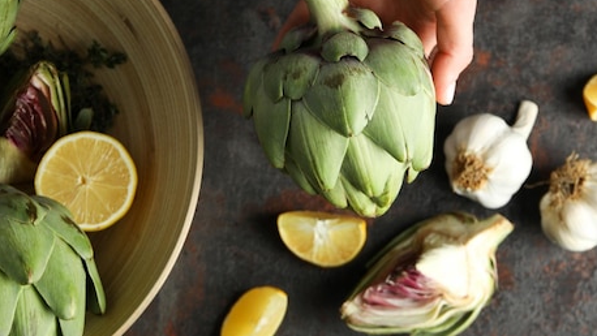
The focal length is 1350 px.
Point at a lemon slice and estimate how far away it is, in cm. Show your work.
Location: (89, 179)
Edges: (48, 149), (129, 209)
Size in pixels = √((129 - 48)² + (209 - 149)²) = 101 px
Actual size ≈ 6.1 cm
Depth = focal length × actual size / size in pixels = 1350 × 6.1 / 101 = 81.5 cm
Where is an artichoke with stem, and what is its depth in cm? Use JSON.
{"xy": [335, 73], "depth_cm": 67.9}
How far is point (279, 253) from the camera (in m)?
0.884
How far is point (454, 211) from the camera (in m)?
0.889
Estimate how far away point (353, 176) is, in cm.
69.9
